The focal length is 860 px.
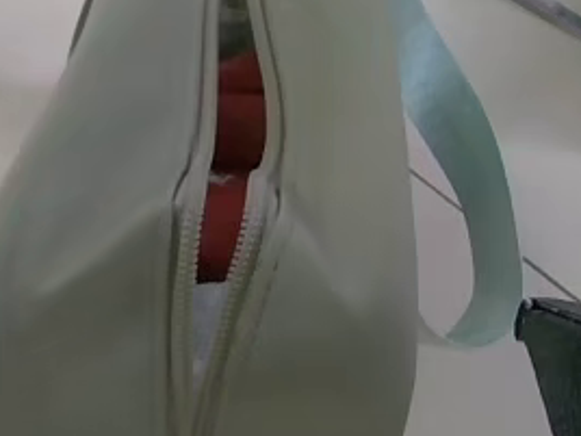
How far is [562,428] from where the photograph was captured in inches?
3.91

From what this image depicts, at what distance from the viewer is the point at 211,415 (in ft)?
0.514

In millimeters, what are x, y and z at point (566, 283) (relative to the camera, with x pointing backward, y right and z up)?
(-351, 105, -26)

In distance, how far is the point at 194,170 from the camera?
0.153 m

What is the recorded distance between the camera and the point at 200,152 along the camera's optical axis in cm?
15.4

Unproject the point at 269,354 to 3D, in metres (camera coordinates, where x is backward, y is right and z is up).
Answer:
(-0.153, -0.004, -0.024)

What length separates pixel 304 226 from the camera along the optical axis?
15.5 cm

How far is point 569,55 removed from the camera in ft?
1.578

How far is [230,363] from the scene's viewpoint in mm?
153

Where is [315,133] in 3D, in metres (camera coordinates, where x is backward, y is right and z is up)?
(-0.170, 0.004, 0.016)

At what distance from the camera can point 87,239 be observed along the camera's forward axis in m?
0.150

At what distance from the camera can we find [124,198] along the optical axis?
14.9 centimetres
